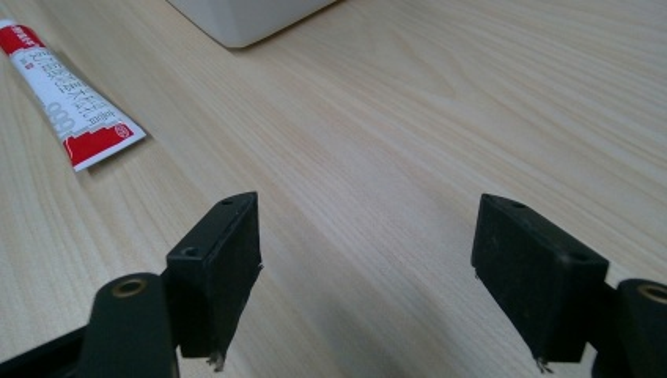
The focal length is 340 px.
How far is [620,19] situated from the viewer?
211 mm

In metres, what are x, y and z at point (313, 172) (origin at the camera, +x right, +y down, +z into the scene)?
(-0.009, -0.008, 0.159)

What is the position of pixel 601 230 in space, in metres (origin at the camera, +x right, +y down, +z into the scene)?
(0.110, 0.017, 0.138)

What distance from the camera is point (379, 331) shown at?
12.1 centimetres

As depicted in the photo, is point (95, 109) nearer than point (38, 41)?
Yes

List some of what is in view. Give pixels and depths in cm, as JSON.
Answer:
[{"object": "tube", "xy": [66, 107], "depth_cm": 16.9}]

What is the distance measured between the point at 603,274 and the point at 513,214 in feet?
0.073

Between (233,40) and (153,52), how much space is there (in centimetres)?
5.6

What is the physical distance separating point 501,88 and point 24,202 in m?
0.242

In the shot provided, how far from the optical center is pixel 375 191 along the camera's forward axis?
0.152 m

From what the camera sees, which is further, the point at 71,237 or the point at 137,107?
the point at 137,107

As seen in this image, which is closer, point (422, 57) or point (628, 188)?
point (628, 188)

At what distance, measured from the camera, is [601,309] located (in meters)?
0.067

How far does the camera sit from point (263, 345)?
0.121m

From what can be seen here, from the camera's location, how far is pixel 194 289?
0.067 metres

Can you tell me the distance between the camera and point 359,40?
0.210m

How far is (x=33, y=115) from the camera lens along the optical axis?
187 mm

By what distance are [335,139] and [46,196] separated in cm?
13.8
